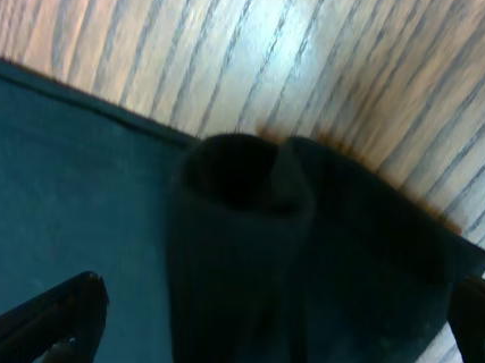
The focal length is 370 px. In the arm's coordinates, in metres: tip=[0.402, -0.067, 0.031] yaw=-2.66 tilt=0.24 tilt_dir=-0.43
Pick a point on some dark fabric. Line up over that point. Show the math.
Dark fabric: at (315, 267)
Spot straight below the gripper: (290, 243)
Offset right in the picture ≈ 0.008 m
Offset up in the picture ≈ -0.012 m
Picture right, in the arm's axes = (cos(yaw), sin(yaw)) = (cos(-2.66), sin(-2.66)) = (-0.886, -0.463)
Picture up, in the arm's axes = (-sin(yaw), cos(yaw)) = (0.463, -0.886)
Move = offset right · picture right + offset up · picture up = 0.008 · (-0.886, -0.463) + (-0.012) · (0.463, -0.886) = (-0.013, 0.007) m
Goal = tip + move = (0.402, -0.067) + (-0.013, 0.007) = (0.389, -0.060) m
Distance to move = √((-0.013)² + 0.007²) = 0.015 m
Lined up to begin with (within 0.02 m)? 0.015 < 0.02, so yes
